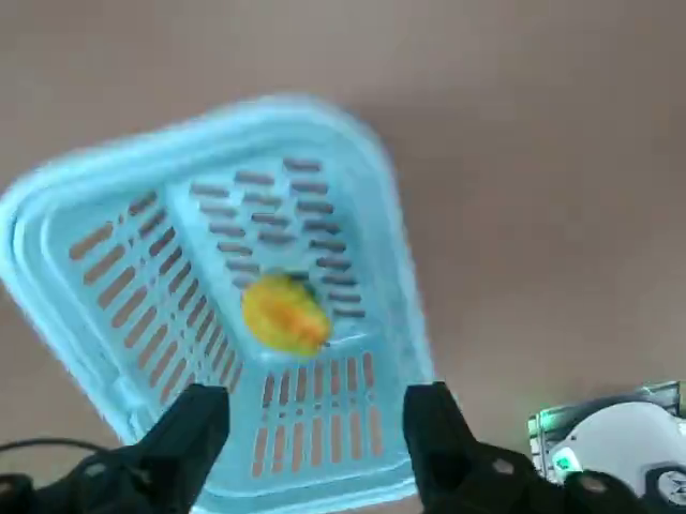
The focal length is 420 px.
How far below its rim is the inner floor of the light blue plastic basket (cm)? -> 18
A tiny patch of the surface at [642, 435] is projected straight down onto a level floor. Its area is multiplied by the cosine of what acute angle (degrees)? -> 87
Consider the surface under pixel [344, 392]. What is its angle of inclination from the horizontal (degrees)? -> 85
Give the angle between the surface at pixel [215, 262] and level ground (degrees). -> 11
